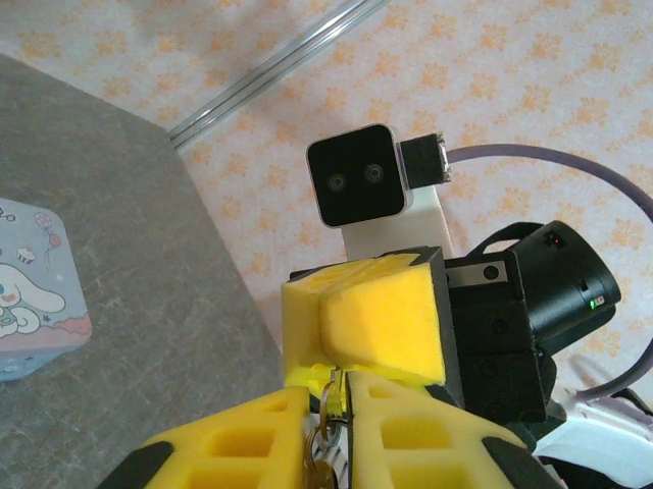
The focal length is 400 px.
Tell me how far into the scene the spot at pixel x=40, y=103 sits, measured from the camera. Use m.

0.54

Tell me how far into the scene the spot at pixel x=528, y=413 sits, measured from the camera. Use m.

0.14

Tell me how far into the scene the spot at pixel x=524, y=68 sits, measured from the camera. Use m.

0.73

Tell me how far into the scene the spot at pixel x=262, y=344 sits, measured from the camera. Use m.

0.74

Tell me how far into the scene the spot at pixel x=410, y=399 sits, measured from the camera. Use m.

0.08

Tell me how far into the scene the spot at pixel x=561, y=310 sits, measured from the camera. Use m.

0.21

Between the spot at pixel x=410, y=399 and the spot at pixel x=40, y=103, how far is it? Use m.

0.65

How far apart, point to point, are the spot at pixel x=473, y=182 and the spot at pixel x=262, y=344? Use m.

0.50

